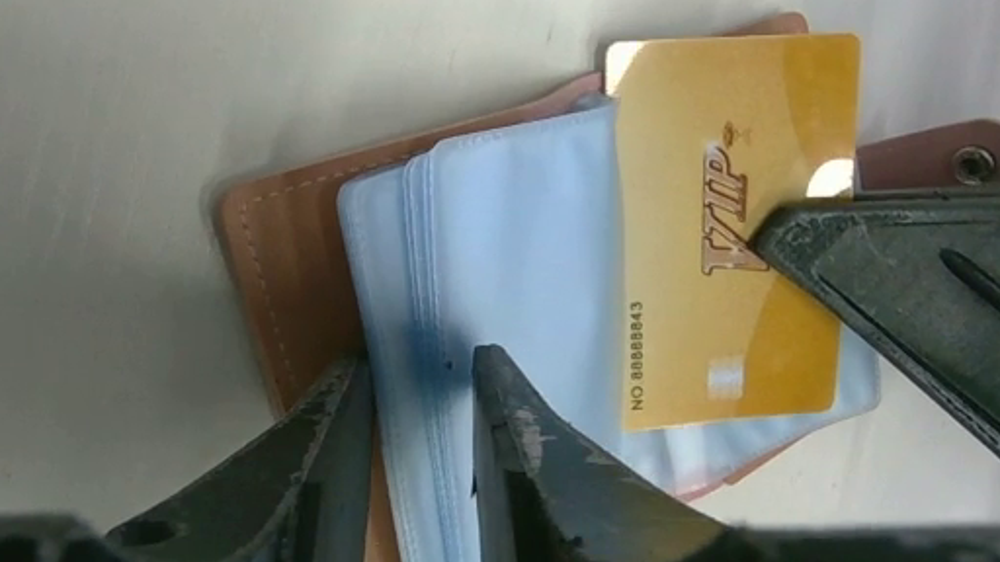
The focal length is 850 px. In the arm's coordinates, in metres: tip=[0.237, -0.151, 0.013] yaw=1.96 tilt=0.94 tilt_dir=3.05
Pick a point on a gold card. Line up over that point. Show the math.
Gold card: pixel (737, 102)
Where the gripper would land: (419, 365)
Offset right in the image ≈ 0.075 m
Offset up in the image ≈ 0.049 m
Image right, in the arm's axes = (cos(yaw), sin(yaw)) = (cos(1.96), sin(1.96)) = (-0.379, 0.925)
Image up, in the arm's axes = (-sin(yaw), cos(yaw)) = (-0.925, -0.379)
Move = offset right × image right + offset up × image up = 0.075 × (-0.379, 0.925) + 0.049 × (-0.925, -0.379) = (-0.074, 0.051) m
Goal = tip + move = (0.237, -0.151) + (-0.074, 0.051) = (0.163, -0.100) m
Distance to move = √((-0.074)² + 0.051²) = 0.090 m
Already lined up (within 0.02 m)? 0.090 ≥ 0.02, so no
